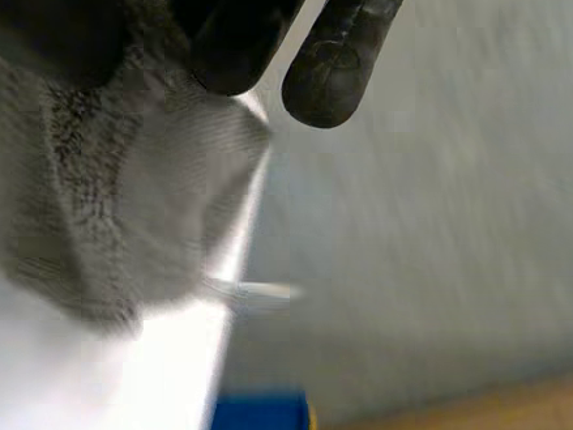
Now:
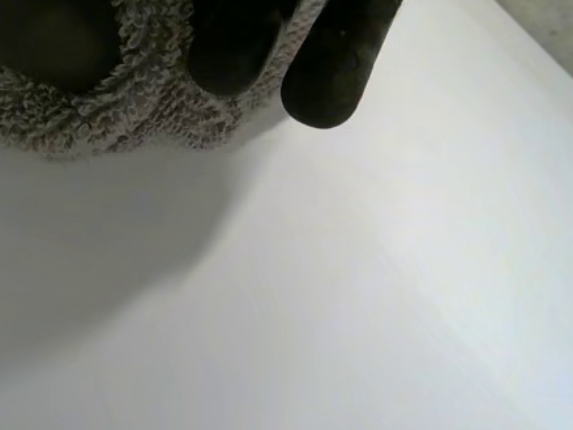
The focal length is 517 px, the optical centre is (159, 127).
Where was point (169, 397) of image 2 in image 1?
out of view
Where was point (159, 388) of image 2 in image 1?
out of view
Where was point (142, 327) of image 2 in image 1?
out of view
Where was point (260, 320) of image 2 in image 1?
out of view
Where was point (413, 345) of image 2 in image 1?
out of view
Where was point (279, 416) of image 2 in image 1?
out of view
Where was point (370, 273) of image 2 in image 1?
out of view
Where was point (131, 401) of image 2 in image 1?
out of view
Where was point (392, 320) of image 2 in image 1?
out of view
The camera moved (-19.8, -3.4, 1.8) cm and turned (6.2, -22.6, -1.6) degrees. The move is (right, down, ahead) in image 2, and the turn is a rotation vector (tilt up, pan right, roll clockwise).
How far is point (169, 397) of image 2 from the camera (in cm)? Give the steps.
In image 1: out of view, so can't triangulate
Depth ~ 13.3 cm
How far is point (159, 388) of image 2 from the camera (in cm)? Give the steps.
In image 1: out of view, so can't triangulate
Depth ~ 13.2 cm
